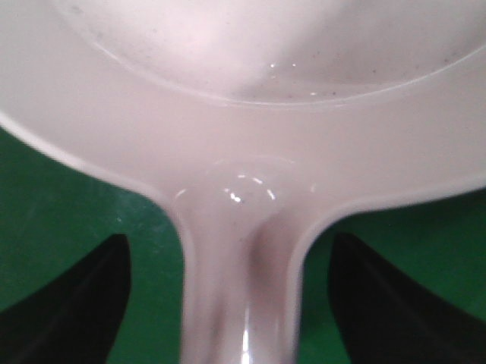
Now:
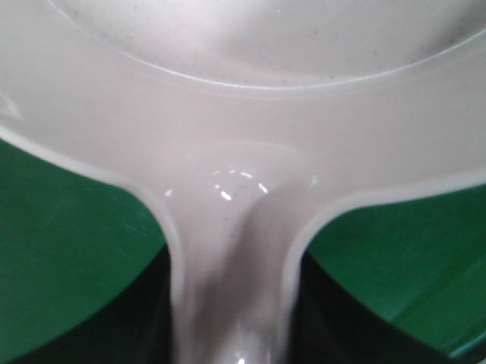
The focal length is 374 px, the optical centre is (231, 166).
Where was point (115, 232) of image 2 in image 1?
[97, 234]
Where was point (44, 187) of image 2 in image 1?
[19, 185]
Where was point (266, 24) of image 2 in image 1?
out of view
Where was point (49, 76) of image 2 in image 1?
out of view
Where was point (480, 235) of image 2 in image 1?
out of view
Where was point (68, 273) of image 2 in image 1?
hidden
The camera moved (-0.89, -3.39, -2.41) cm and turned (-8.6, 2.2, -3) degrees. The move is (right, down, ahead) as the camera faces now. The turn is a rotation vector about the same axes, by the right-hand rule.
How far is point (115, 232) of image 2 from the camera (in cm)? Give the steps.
Same point in image 1: (97, 234)
Lens distortion: small
With the camera's turn undone = (97, 234) rotated by (8.6, -2.2, 3) degrees = (81, 170)
Shift in y = 170 − 232 = -62 px
Pixels from centre = 170 − 166 = 4 px
Depth = (focal length × move down − pixels from centre × move ahead) ÷ shift = (374 × (-3.39) − 4 × (-2.41)) ÷ (-62) = (-1267.86 − (-9.64)) ÷ (-62) = -1258.22 ÷ (-62) = 20.3 cm
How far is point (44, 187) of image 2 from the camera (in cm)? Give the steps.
Same point in image 1: (19, 185)
Lens distortion: small
With the camera's turn undone = (19, 185) rotated by (8.6, -2.2, 3) degrees = (-1, 117)
Shift in y = 117 − 187 = -70 px
Pixels from centre = 117 − 166 = -49 px
Depth = (focal length × move down − pixels from centre × move ahead) ÷ shift = (374 × (-3.39) − (-49) × (-2.41)) ÷ (-70) = (-1267.86 − 118.09) ÷ (-70) = -1385.95 ÷ (-70) = 19.8 cm
